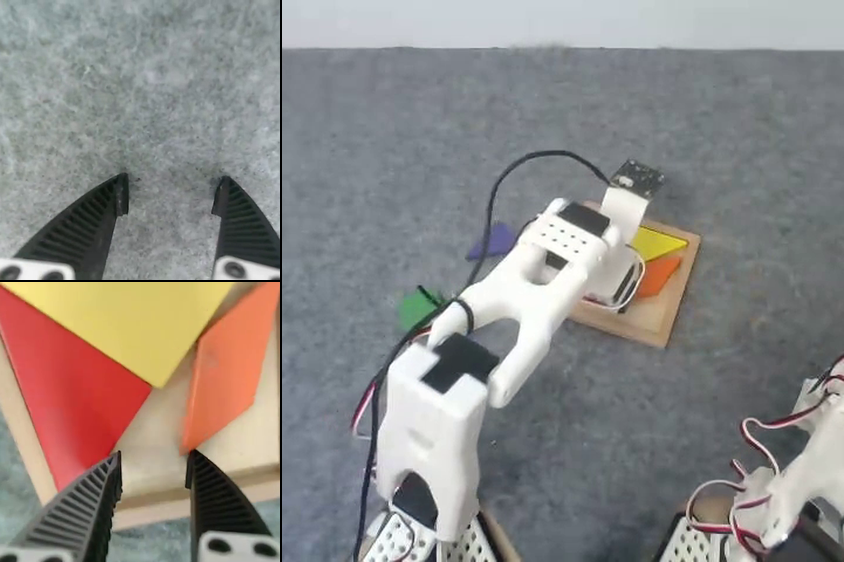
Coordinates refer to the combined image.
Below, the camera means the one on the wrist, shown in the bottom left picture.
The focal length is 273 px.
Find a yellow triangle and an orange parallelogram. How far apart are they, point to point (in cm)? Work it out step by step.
Yellow triangle: at (126, 324), depth ~ 9.2 cm
Orange parallelogram: at (228, 372), depth ~ 10.4 cm
Offset in the image plane ~ 4.0 cm
Depth offset = 10.4 - 9.2 = 1.2 cm
Straight-line distance = sqrt(offset in the image plane**2 + depth offset**2) = sqrt(4.0**2 + 1.2**2) = 4.2 cm
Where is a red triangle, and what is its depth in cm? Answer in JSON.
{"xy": [66, 397], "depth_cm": 10.2}
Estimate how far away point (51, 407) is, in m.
0.103
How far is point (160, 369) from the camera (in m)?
0.097
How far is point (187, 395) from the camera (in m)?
0.113
